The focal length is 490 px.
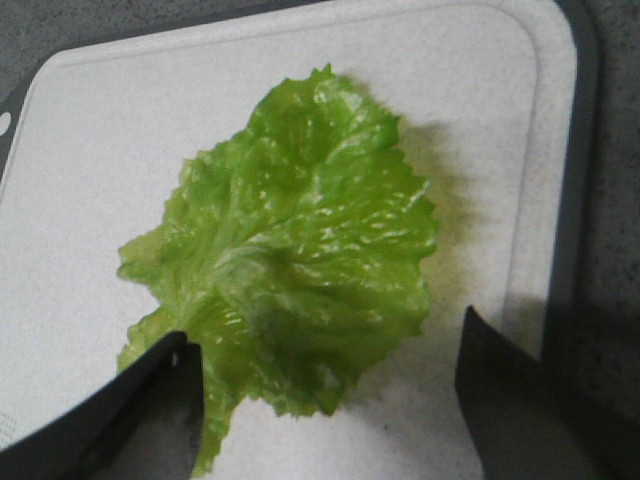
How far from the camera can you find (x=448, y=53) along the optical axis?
0.531 feet

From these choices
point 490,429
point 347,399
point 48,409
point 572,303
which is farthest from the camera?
point 48,409

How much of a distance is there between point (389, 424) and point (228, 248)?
0.074m

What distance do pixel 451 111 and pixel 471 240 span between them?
4.3 cm

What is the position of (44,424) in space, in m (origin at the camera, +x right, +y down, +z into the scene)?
(-0.124, 0.089, 0.227)

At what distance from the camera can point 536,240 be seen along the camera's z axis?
0.443ft

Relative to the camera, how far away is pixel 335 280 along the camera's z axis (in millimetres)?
145

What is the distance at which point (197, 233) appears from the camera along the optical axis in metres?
0.185

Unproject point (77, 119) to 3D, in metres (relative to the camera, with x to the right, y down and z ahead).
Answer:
(-0.130, -0.059, 0.269)

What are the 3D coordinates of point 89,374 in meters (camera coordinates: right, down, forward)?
(-0.100, 0.064, 0.219)

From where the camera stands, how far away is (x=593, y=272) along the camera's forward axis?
0.433 ft

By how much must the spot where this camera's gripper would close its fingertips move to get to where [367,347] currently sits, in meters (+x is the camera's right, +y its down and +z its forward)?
(0.012, 0.002, 0.025)

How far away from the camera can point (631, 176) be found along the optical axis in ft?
0.437

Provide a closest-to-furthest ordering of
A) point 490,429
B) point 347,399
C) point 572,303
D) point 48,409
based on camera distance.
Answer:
1. point 490,429
2. point 572,303
3. point 347,399
4. point 48,409

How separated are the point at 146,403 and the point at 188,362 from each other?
2.0cm

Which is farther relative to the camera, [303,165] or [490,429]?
[303,165]

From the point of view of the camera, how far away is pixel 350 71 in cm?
18.1

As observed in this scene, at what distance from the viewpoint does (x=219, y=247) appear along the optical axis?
0.556 ft

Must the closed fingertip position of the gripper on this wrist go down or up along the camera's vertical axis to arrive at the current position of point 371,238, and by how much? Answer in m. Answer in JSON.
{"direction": "up", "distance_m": 0.029}

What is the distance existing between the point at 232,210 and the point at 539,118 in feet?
0.332

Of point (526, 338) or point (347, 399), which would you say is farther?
point (347, 399)

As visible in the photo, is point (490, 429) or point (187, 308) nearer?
point (490, 429)

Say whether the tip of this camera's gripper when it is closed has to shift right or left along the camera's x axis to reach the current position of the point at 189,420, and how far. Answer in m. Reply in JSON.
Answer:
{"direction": "left", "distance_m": 0.030}

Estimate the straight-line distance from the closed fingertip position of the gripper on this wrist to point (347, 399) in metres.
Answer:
0.042

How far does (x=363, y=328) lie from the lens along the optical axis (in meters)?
0.140

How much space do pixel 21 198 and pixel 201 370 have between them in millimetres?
222

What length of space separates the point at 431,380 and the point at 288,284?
49 millimetres
